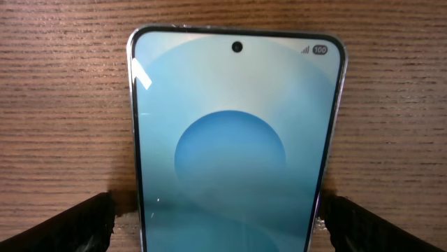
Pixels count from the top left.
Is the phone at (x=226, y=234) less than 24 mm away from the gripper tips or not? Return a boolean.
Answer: true
